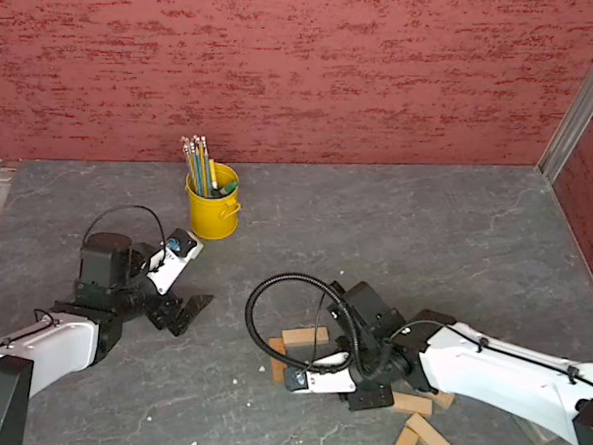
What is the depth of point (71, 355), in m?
0.638
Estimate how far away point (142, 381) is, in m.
0.937
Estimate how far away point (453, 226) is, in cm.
115.1
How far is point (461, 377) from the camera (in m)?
0.594
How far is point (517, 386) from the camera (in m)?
0.536
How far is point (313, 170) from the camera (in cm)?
124.3
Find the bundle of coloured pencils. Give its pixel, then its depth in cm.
(202, 168), 104.3 cm
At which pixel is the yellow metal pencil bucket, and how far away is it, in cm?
(213, 220), 107.7 cm
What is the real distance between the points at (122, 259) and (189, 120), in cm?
49.2
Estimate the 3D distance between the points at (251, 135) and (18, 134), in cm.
48.4
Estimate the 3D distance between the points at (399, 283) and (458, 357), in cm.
47.2
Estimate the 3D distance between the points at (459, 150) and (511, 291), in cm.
33.0
